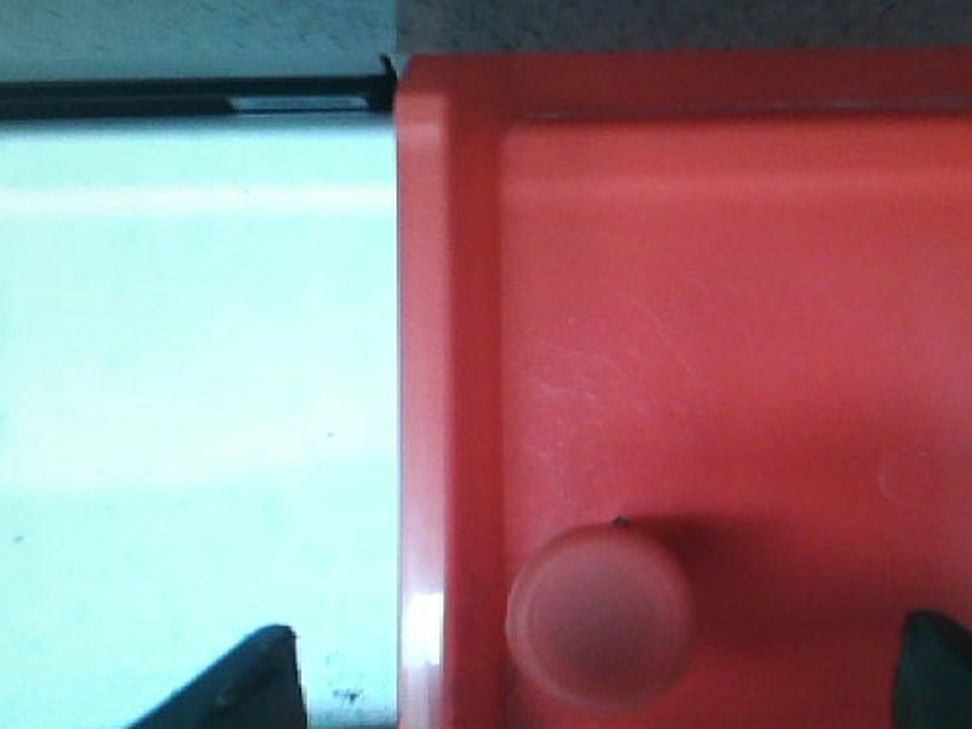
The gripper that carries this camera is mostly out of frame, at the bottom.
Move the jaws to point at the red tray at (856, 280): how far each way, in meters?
0.070 meters right, 0.015 meters up.

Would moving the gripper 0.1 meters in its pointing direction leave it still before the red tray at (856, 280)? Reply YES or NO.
YES.

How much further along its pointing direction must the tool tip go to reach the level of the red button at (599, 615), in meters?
0.065 meters.

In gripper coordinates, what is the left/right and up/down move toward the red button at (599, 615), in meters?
0.003 meters left, 0.028 meters down.

